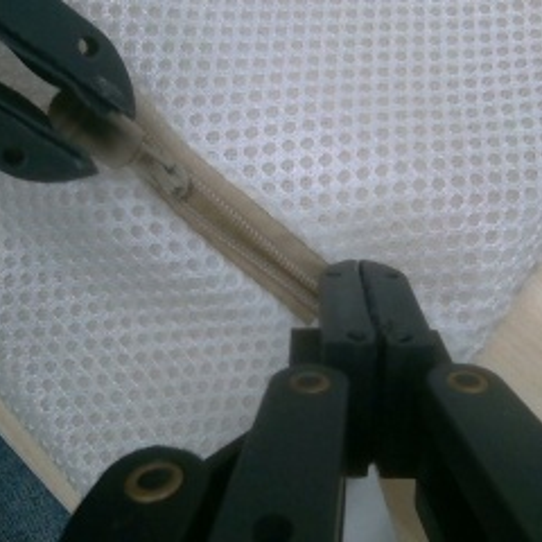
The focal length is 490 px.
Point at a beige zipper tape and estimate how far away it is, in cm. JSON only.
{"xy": [287, 265], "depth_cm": 9.6}
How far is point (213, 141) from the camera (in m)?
0.114
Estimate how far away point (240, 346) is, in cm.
9.8
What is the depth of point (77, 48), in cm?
8.0
